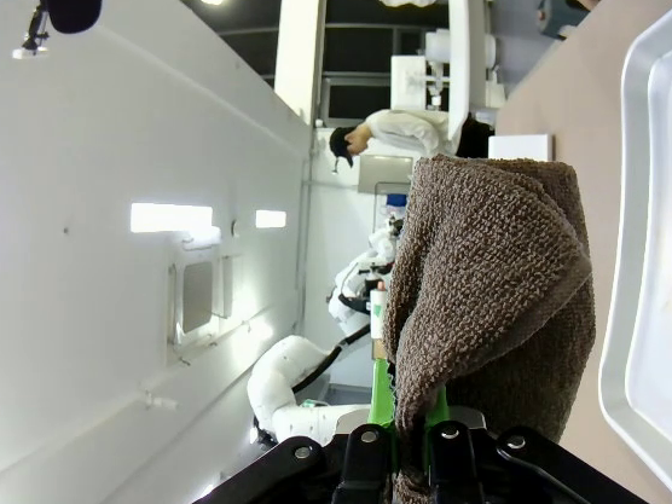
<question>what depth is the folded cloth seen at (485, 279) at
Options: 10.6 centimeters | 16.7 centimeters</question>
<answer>10.6 centimeters</answer>
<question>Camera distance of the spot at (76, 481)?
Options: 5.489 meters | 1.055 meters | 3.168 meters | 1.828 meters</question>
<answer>1.828 meters</answer>
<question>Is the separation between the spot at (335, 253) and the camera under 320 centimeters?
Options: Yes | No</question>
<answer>No</answer>
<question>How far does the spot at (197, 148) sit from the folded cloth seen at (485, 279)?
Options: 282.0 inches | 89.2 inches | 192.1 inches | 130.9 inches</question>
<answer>130.9 inches</answer>
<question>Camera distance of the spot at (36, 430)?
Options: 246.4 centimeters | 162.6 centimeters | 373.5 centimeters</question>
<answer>162.6 centimeters</answer>
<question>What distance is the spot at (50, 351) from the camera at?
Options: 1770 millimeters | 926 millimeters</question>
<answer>1770 millimeters</answer>
